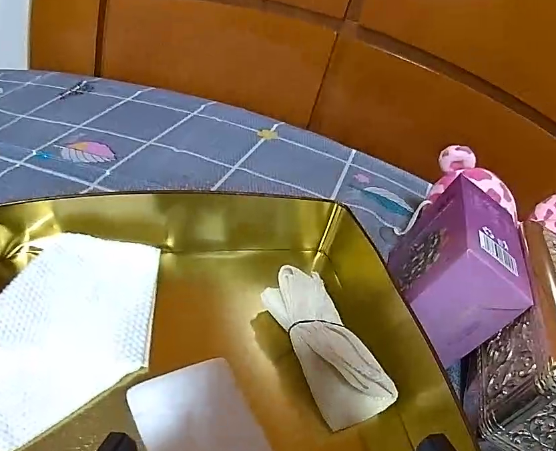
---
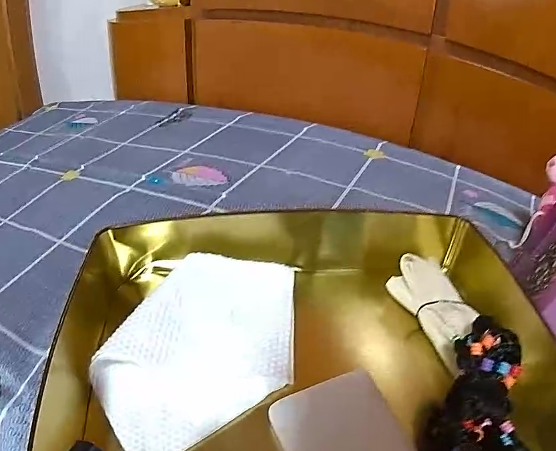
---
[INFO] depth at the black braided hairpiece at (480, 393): 17 cm.
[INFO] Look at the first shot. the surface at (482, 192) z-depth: 29 cm.
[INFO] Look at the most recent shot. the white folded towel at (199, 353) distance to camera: 22 cm.
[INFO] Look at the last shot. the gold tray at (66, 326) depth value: 19 cm.
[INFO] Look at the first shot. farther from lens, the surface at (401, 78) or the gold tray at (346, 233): The surface at (401, 78).
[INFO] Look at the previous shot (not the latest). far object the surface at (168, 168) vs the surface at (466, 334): The surface at (168, 168).
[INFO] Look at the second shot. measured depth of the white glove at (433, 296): 25 cm.
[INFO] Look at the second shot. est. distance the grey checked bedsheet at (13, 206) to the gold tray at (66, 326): 28 cm.
